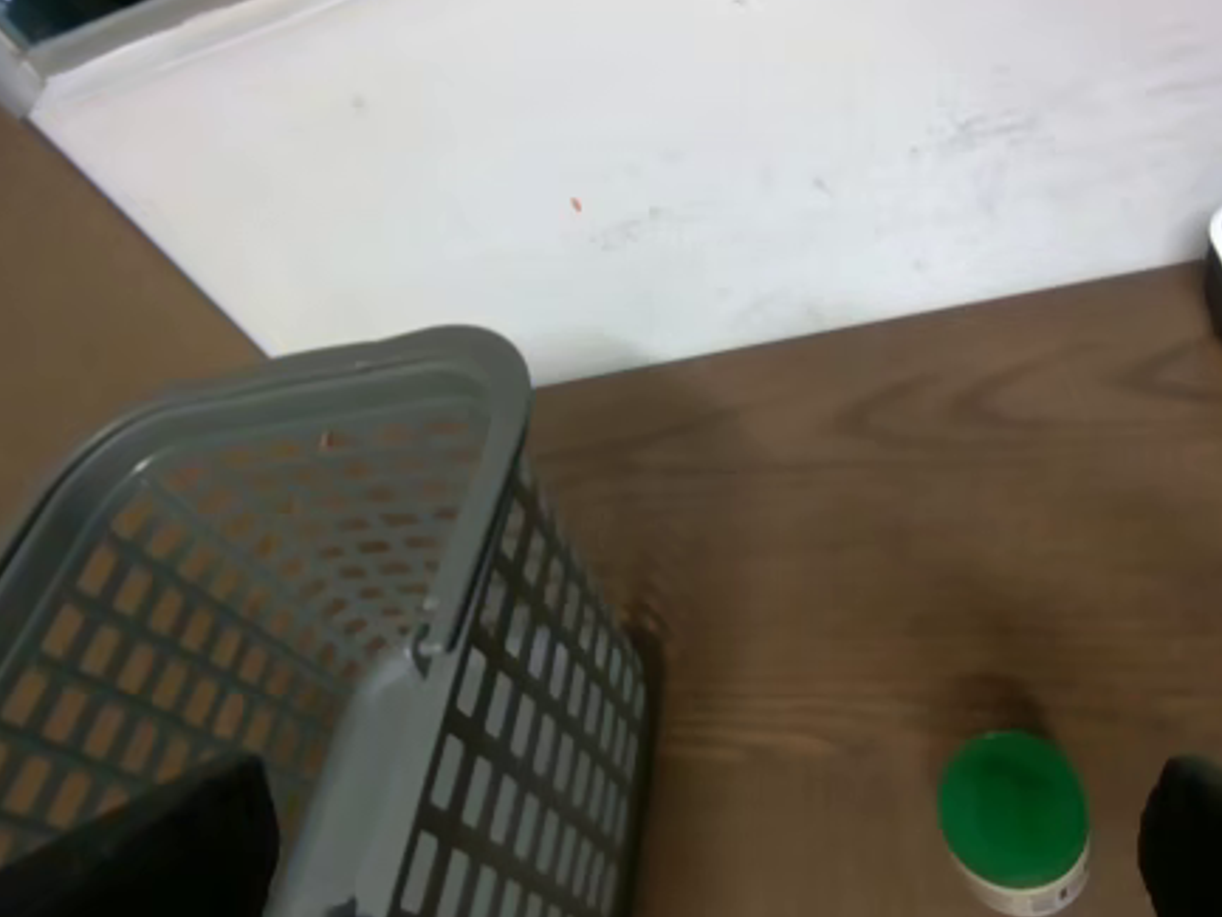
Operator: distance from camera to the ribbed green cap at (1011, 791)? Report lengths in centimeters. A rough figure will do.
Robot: 41 cm
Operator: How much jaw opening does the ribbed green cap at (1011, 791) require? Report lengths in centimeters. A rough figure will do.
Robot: 6 cm
